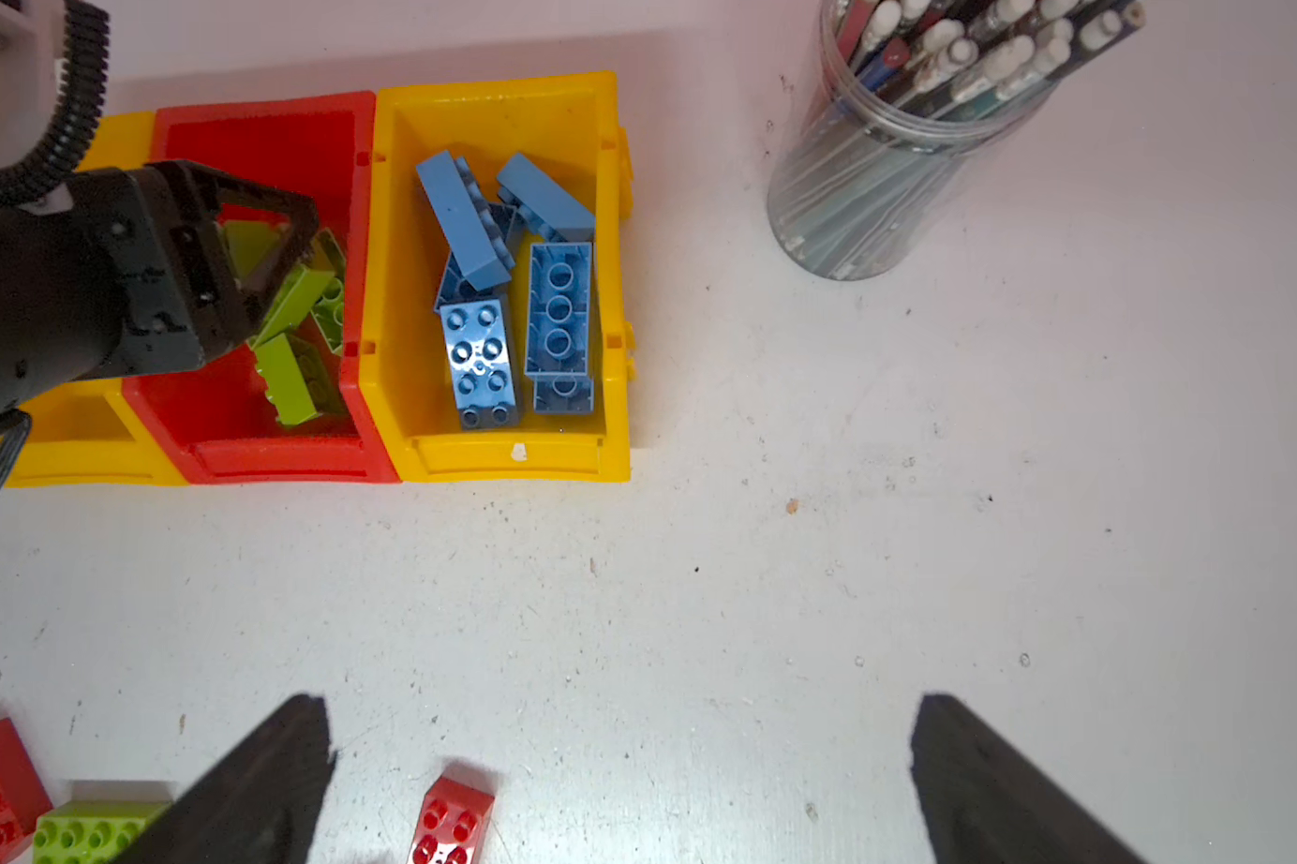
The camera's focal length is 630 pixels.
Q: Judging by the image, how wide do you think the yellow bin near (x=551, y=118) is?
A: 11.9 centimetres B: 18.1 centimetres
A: A: 11.9 centimetres
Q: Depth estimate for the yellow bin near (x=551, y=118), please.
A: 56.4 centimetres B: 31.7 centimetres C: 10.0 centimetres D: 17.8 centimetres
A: B: 31.7 centimetres
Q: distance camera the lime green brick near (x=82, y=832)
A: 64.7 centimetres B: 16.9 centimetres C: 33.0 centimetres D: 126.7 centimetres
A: C: 33.0 centimetres
